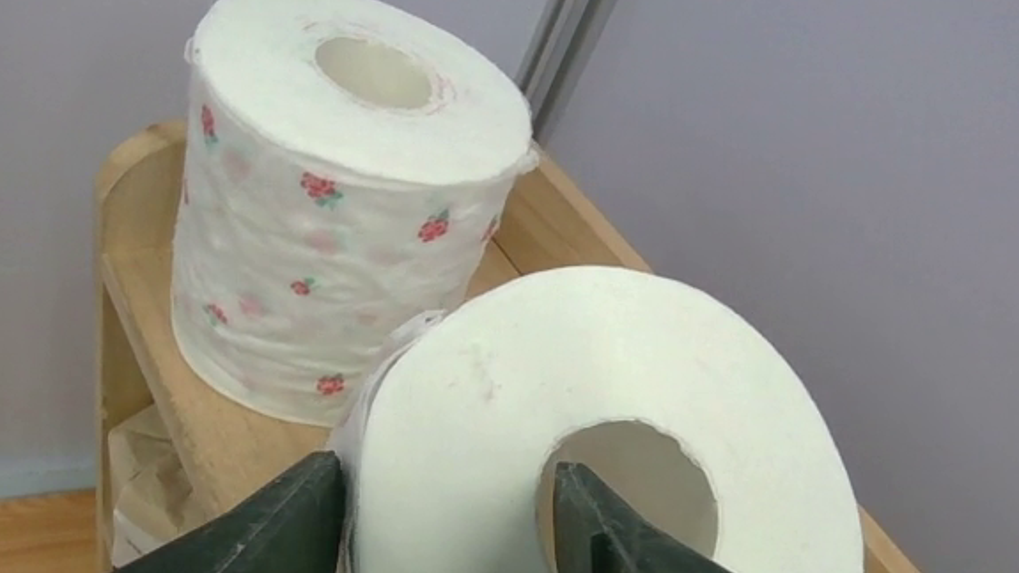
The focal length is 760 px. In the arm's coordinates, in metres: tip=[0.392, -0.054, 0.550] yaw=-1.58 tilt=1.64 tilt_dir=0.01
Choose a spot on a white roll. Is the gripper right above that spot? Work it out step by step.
White roll: pixel (358, 149)
Going straight down, the gripper lands at: (444, 472)
Offset right in the picture ≈ -0.029 m
Offset up in the picture ≈ 0.100 m
Picture right, in the arm's axes = (cos(yaw), sin(yaw)) = (cos(-1.58), sin(-1.58)) = (-0.009, -1.000)
Picture up, in the arm's axes = (-sin(yaw), cos(yaw)) = (1.000, -0.009)
Move = offset right × picture right + offset up × picture up = -0.029 × (-0.009, -1.000) + 0.100 × (1.000, -0.009) = (0.100, 0.028) m
Goal = tip + move = (0.392, -0.054) + (0.100, 0.028) = (0.492, -0.026) m
Distance to move = √(0.100² + 0.028²) = 0.104 m
Lined up (within 0.02 m)? 0.104 ≥ 0.02, so no
